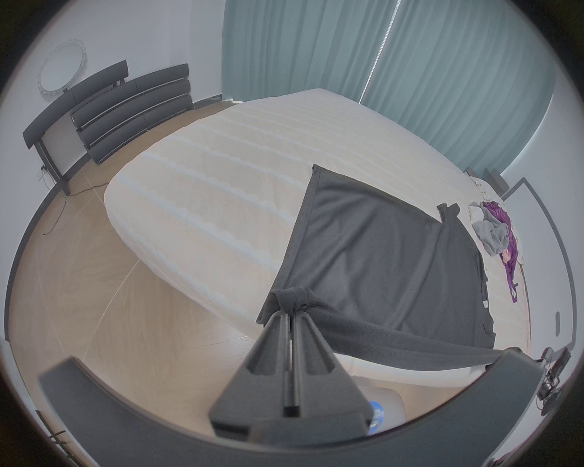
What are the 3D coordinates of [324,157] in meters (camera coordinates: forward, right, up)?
(0.360, 0.082, 0.186)

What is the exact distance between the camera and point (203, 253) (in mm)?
194

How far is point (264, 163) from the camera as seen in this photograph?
30.4 centimetres

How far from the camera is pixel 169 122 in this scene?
116.4 cm

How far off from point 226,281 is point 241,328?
0.087 m

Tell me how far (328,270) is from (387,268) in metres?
0.107

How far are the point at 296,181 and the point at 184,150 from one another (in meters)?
0.262

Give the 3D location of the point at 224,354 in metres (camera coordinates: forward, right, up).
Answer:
(0.439, -0.234, -0.421)

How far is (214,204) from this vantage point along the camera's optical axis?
0.755ft

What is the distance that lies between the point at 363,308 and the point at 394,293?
6.6cm

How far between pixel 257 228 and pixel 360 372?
0.247 meters

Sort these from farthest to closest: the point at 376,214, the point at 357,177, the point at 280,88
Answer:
the point at 280,88 > the point at 357,177 > the point at 376,214

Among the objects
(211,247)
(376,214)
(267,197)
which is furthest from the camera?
(376,214)

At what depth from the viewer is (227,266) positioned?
0.192 meters

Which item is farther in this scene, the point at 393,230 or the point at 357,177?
the point at 357,177

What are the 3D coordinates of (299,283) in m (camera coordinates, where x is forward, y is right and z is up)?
(0.192, 0.010, -0.063)

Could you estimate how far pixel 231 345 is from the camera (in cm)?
46.1

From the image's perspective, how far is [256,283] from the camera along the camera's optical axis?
7.44 inches

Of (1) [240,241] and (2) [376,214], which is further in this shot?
(2) [376,214]

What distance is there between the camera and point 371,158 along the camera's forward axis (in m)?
0.418

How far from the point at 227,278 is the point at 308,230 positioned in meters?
0.133

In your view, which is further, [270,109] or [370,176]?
[270,109]

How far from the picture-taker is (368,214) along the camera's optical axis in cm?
28.1
